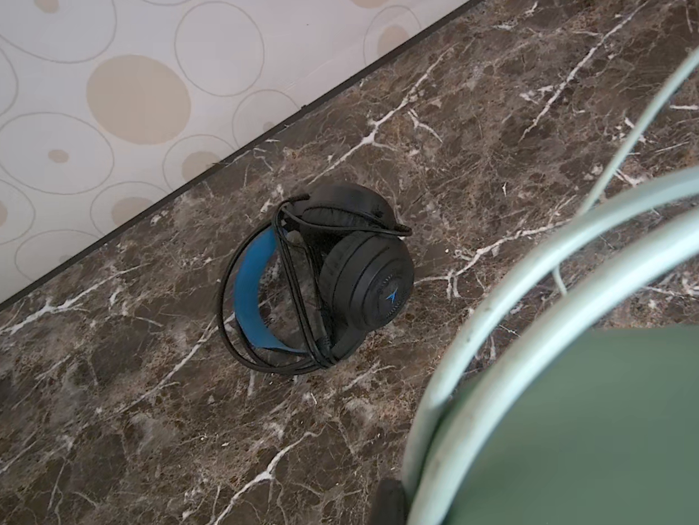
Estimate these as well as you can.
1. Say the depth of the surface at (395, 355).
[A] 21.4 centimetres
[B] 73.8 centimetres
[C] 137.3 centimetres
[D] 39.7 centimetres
D
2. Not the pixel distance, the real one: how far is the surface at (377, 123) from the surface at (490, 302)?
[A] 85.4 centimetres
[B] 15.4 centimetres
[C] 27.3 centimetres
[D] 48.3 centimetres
D
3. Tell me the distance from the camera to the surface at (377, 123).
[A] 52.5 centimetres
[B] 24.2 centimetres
A
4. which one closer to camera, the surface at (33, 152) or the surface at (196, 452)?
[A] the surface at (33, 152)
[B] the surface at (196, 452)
B
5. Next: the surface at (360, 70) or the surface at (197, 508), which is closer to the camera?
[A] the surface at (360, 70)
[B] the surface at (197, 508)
B
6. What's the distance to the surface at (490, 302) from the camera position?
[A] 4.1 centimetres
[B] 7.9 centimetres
B
